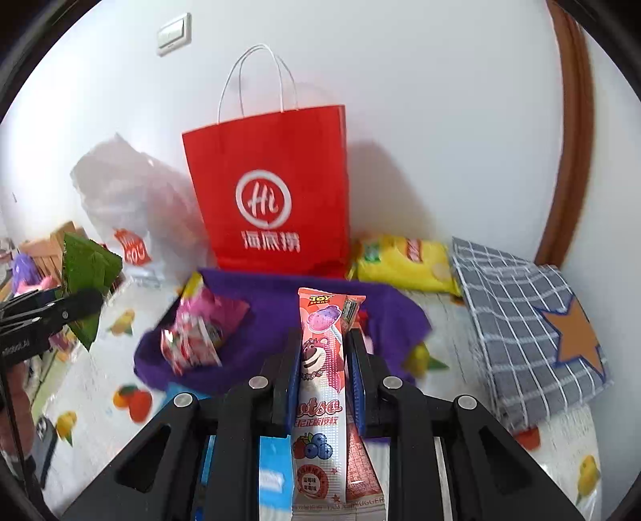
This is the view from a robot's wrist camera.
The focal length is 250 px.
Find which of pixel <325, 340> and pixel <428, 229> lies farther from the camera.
I think pixel <428, 229>.
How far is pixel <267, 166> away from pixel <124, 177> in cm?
Somewhere around 25 centimetres.
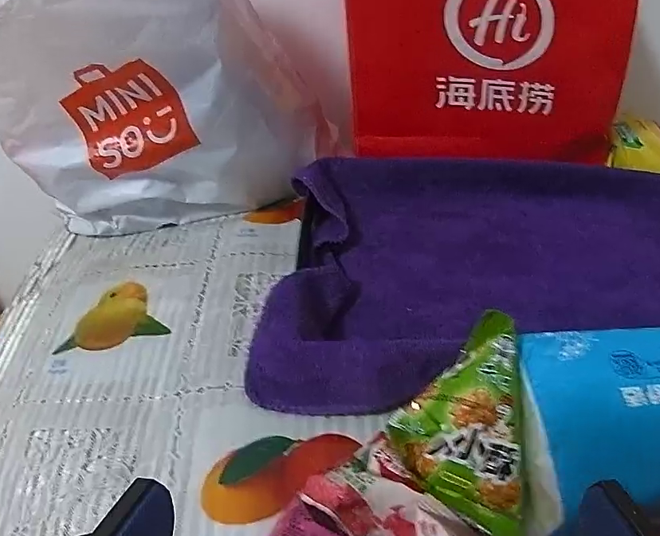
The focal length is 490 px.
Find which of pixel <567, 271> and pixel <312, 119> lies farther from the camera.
I think pixel <312, 119>.
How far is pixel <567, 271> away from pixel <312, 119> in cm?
Somewhere around 24 centimetres.
